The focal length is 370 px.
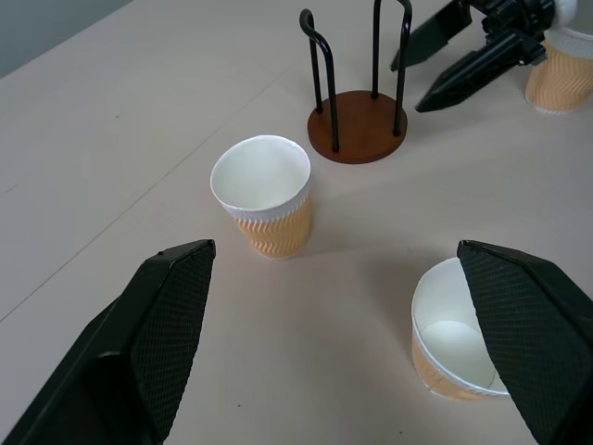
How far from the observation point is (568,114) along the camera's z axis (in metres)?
0.36

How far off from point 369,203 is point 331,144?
0.277ft

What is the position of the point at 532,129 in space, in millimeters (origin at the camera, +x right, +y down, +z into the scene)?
(235, -95, 359)

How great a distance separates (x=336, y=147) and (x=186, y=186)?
0.17m

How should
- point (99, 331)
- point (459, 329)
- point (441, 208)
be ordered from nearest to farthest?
point (99, 331)
point (459, 329)
point (441, 208)

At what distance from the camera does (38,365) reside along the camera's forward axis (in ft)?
1.02

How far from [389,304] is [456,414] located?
86 mm

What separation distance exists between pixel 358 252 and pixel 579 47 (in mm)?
254

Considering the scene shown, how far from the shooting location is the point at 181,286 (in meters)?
0.08

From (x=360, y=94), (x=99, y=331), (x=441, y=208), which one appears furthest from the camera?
(x=360, y=94)

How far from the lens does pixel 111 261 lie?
35.6cm

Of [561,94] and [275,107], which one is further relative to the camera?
[275,107]

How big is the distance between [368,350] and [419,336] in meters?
0.10

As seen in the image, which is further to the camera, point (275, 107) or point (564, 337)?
point (275, 107)

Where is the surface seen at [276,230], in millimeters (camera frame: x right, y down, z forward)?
(-15, 4, 275)

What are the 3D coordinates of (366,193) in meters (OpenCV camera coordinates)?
(0.067, -0.030, 0.350)

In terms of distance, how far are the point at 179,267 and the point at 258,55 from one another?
0.50m

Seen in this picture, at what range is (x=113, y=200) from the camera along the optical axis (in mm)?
401

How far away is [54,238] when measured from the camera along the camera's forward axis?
0.39 metres

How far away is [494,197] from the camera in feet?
1.06

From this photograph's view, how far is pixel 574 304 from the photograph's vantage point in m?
0.07

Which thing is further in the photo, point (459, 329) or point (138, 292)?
point (459, 329)

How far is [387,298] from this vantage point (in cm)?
29.0
